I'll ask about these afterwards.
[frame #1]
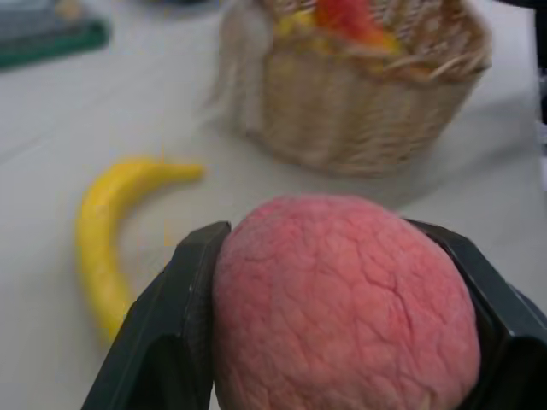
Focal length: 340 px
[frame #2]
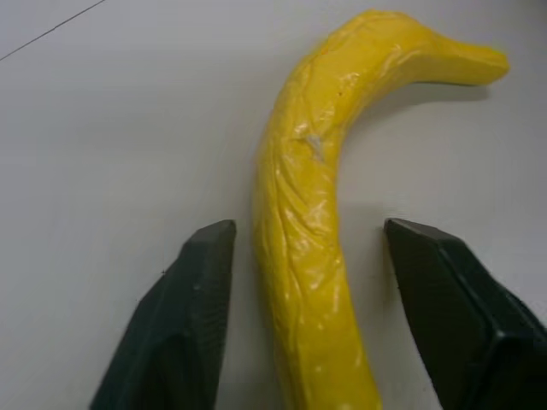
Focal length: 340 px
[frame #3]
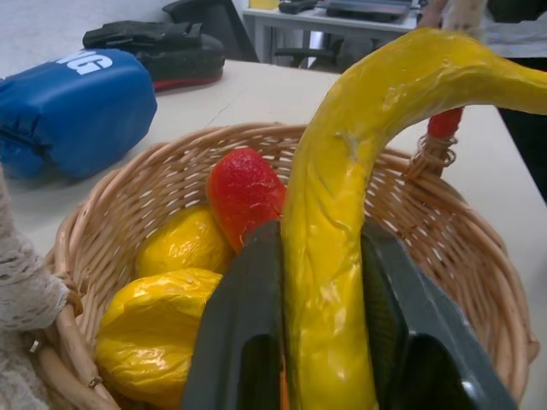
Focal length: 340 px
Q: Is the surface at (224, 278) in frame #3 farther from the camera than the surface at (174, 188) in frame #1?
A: nope
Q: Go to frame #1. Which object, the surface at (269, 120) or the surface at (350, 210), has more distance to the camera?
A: surface at (269, 120)
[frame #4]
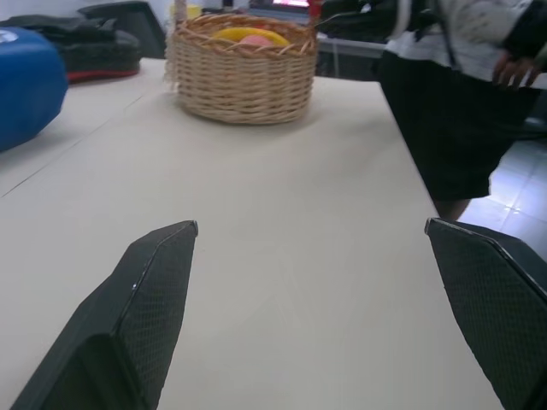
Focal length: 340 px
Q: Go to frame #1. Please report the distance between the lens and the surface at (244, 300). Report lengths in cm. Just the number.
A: 6.2
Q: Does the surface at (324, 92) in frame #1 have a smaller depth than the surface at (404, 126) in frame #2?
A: nope
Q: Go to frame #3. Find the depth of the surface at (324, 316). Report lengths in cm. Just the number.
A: 6.6
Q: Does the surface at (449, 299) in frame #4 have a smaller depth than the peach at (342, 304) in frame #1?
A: nope
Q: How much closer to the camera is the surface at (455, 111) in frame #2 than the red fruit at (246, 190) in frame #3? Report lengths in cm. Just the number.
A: 7.2
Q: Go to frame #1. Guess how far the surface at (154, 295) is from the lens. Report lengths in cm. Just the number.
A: 6.4
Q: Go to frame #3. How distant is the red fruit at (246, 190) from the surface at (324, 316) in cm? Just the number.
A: 13.8
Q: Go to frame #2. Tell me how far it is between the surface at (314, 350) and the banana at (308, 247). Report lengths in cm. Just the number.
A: 2.0
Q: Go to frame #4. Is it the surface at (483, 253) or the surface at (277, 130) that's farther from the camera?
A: surface at (277, 130)
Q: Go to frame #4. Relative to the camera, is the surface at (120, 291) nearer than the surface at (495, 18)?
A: yep
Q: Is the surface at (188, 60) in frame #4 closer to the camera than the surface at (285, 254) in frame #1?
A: nope
